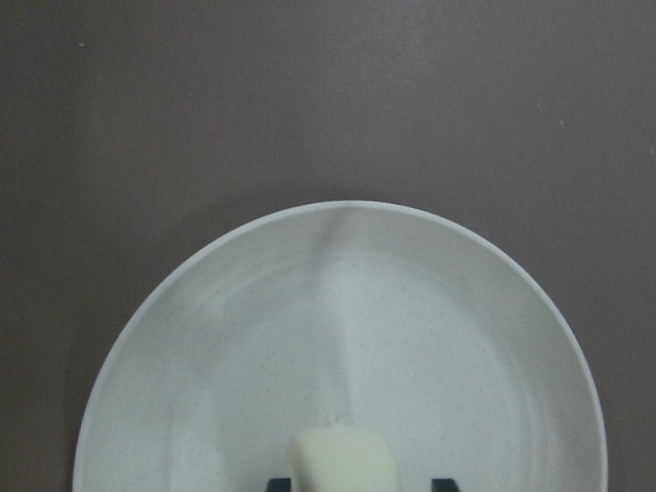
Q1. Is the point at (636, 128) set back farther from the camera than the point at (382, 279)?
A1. Yes.

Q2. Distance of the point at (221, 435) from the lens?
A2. Around 19.0 centimeters.

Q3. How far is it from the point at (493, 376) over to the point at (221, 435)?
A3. Around 11.7 centimeters.

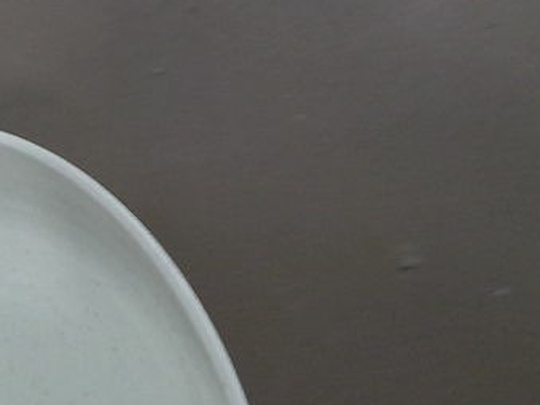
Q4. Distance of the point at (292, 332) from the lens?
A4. Around 20.7 centimeters.

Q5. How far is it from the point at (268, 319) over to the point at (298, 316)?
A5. Around 0.9 centimeters.

